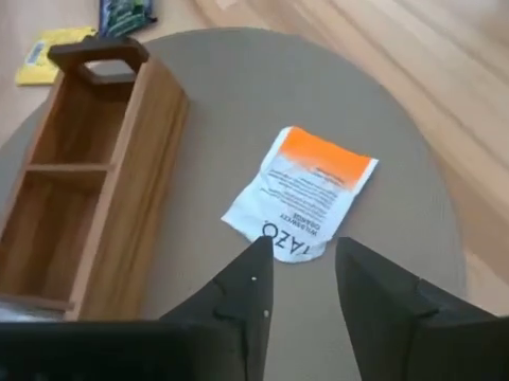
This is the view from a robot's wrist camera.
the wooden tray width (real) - 88 millimetres
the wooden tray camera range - 235 millimetres
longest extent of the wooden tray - 162 millimetres
